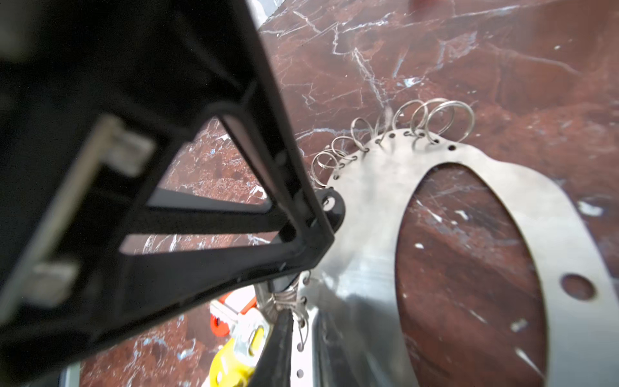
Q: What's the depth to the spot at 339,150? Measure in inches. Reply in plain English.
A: About 7 in.
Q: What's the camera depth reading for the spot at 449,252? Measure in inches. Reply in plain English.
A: 4 in or so.
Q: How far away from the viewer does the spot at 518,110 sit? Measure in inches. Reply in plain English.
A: It's 5 in away.
